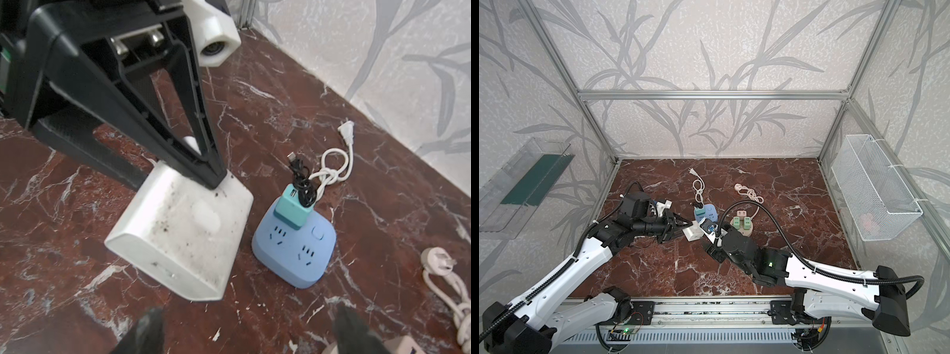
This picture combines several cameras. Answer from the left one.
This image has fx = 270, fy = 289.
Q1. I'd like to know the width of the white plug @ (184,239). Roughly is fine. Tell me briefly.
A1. It measures about 5 cm.

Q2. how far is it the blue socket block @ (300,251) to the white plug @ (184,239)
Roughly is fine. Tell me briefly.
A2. About 26 cm, straight-line.

